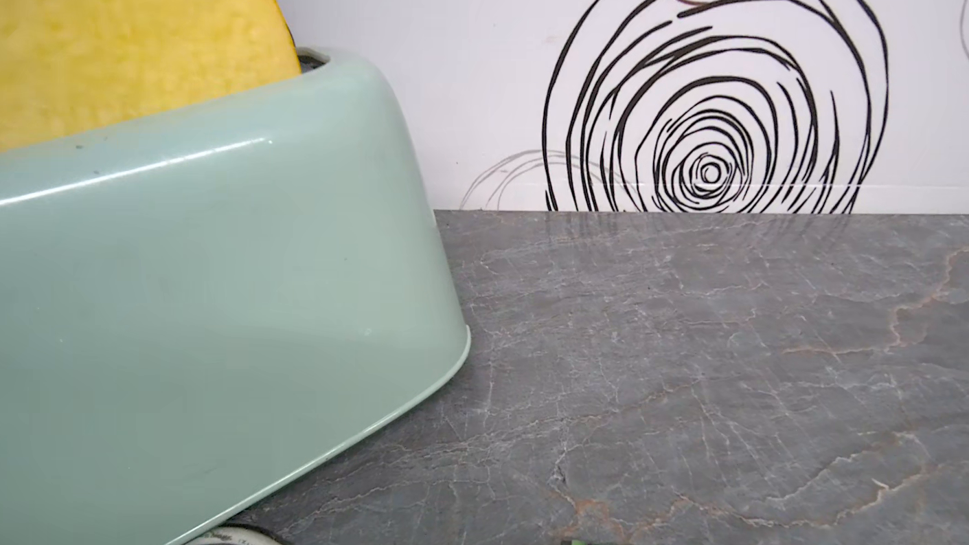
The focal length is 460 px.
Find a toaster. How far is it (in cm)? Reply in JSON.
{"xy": [147, 337], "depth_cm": 16.5}
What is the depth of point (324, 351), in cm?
20.9
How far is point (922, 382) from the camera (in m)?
0.280
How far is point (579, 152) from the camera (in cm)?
45.6
